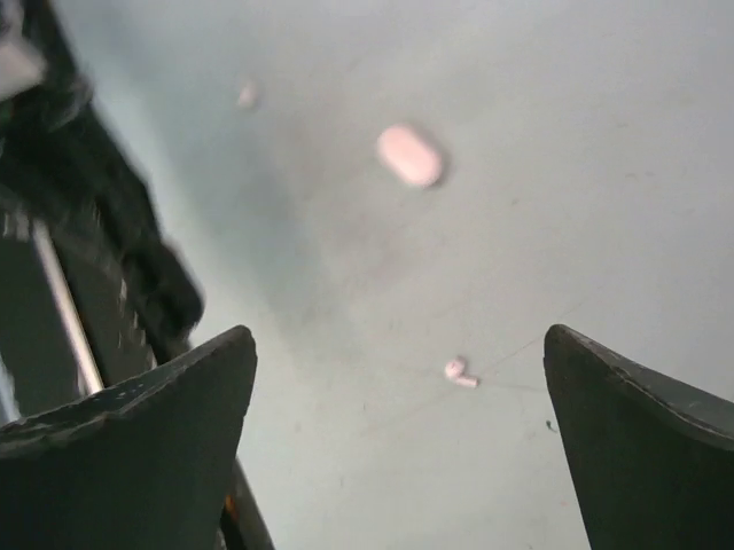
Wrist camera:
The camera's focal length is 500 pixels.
What depth would a depth sensor at the camera report for the surface at (63, 307)?
Answer: 0.455 meters.
What depth would a depth sensor at the camera report for the surface at (86, 148)?
Answer: 0.293 meters.
What depth would a depth sensor at the camera report for the surface at (323, 49)?
Answer: 0.494 meters.
